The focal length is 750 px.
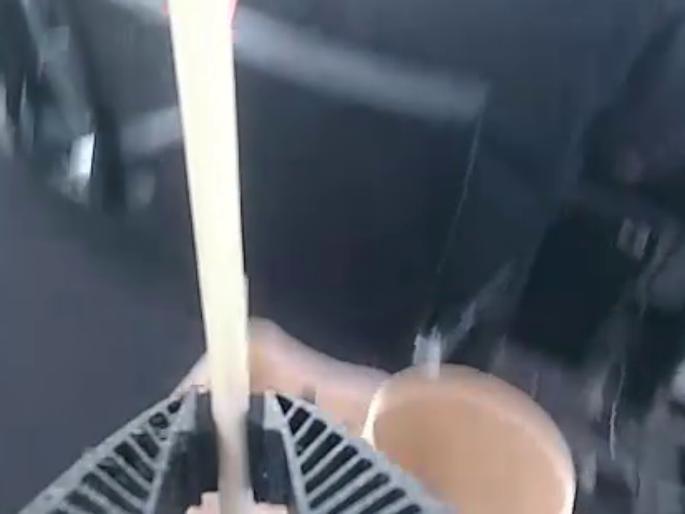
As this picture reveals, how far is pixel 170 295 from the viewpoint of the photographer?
1.785 ft

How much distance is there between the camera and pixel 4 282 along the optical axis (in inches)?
19.98

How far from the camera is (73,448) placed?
16.55 inches

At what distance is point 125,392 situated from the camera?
463 millimetres

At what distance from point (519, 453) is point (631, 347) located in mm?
1907

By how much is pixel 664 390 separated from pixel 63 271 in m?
1.971

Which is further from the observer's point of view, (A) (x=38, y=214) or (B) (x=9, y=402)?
(A) (x=38, y=214)

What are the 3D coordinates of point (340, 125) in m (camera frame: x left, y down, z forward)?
(0.002, -0.108, 0.620)

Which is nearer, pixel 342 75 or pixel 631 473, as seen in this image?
pixel 342 75

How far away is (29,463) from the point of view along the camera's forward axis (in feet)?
1.326

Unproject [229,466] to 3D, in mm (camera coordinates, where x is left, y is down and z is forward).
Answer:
(19, 36, 128)

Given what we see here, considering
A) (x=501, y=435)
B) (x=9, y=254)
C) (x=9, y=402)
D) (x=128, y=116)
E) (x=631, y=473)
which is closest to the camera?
(x=501, y=435)

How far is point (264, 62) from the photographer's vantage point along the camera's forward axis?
23.75 inches

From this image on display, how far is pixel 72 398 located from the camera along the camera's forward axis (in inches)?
17.58

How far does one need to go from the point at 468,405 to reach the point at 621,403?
6.290ft

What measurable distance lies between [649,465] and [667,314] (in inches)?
15.13

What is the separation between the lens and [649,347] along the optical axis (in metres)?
2.070
